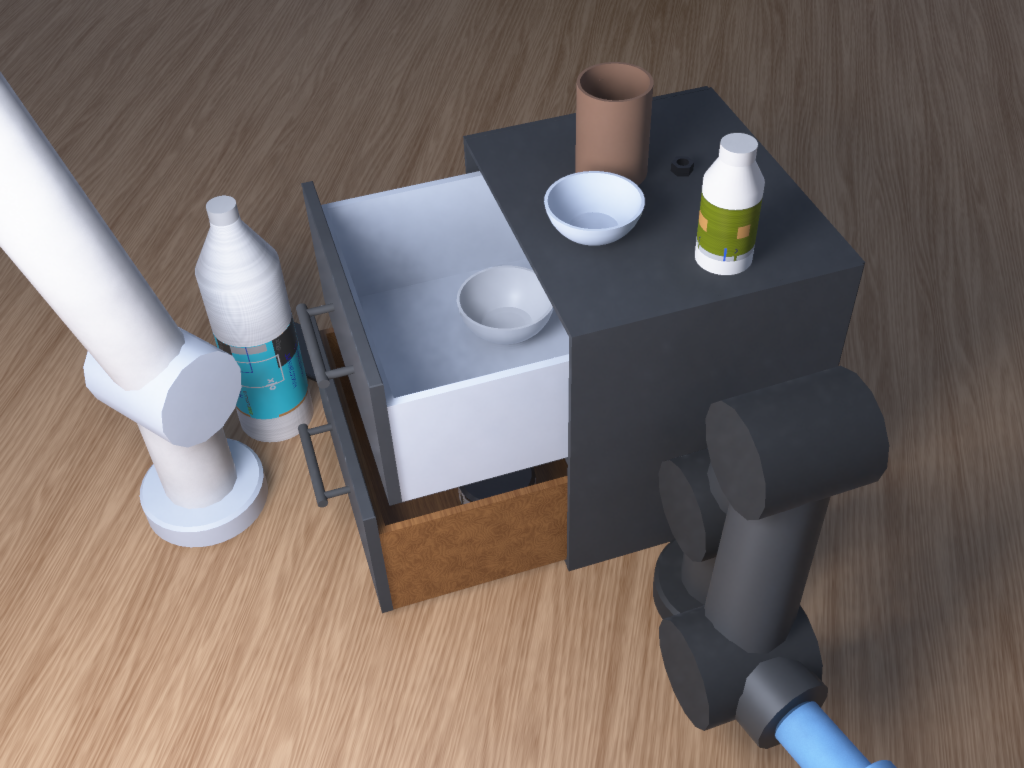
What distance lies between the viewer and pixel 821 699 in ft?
3.013

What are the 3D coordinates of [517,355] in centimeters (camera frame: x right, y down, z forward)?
(0.6, -2.9, 113.9)

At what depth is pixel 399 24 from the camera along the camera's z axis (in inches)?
78.72

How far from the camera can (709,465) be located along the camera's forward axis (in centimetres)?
97.8

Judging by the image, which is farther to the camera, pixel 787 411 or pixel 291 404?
pixel 291 404

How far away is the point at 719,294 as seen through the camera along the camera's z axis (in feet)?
3.121

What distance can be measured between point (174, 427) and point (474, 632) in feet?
1.174

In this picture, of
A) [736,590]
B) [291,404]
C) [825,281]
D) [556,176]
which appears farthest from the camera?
[291,404]

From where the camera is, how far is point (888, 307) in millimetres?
1432

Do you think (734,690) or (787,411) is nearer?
(787,411)

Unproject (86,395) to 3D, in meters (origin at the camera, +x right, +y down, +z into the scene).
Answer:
(-0.525, 0.014, 1.362)

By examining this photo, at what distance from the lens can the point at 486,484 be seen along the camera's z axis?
118.8 cm

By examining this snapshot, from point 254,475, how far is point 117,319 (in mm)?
303

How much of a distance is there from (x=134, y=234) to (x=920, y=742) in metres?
1.211

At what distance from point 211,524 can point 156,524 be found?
61 mm

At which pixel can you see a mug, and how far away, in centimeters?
[614, 122], 100.5 centimeters

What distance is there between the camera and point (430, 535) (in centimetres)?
106.1

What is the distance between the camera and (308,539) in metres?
1.199
